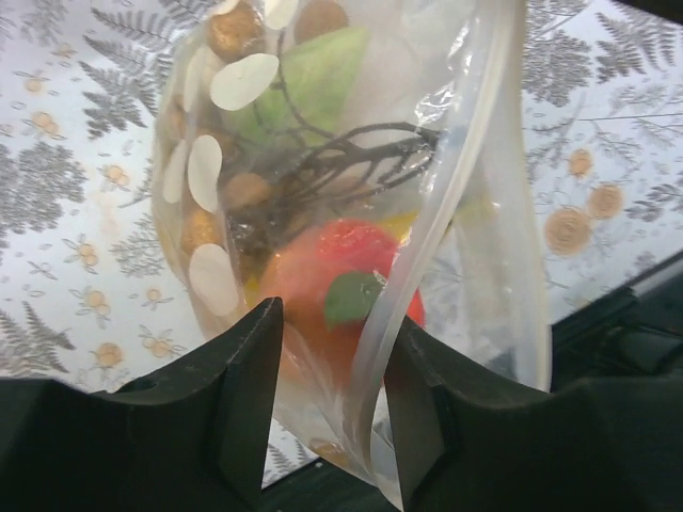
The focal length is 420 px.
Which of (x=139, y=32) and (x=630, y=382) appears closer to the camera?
(x=630, y=382)

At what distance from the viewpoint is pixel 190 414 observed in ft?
0.188

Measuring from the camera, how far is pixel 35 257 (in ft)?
0.993

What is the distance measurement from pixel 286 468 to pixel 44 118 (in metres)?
0.321

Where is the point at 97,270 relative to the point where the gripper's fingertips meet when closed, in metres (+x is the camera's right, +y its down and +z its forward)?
(-0.173, -0.010, 0.159)

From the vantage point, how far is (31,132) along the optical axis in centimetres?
29.4

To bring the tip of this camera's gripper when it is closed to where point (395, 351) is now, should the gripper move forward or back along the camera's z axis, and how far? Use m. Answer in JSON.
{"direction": "back", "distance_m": 0.044}

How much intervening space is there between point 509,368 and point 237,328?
29.5cm

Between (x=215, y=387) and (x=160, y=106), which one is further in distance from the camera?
(x=160, y=106)

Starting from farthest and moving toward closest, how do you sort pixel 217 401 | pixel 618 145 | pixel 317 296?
1. pixel 618 145
2. pixel 317 296
3. pixel 217 401

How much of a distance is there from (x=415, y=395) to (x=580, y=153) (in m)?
0.333

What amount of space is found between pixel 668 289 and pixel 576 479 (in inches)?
16.42

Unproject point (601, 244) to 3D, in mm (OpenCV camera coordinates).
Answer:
(224, -13, 346)

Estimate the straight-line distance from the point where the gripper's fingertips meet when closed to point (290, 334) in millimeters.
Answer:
18

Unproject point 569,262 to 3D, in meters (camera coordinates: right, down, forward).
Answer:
(0.196, 0.003, 0.344)

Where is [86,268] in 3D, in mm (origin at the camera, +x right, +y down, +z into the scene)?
(-182, 6, 307)

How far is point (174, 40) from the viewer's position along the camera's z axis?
0.297 metres

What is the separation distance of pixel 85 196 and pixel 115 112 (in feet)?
0.212

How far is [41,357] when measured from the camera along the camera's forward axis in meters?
0.310

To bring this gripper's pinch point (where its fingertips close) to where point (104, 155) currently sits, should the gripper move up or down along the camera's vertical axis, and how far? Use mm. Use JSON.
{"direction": "up", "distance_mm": 94}

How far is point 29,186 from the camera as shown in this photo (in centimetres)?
29.7

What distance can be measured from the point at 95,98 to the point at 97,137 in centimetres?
2.7

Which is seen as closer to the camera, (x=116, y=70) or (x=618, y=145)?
(x=116, y=70)

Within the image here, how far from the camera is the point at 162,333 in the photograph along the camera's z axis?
0.317 metres

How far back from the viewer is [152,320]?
316 millimetres

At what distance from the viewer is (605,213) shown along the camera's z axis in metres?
0.343

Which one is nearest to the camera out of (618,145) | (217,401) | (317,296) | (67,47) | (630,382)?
(630,382)
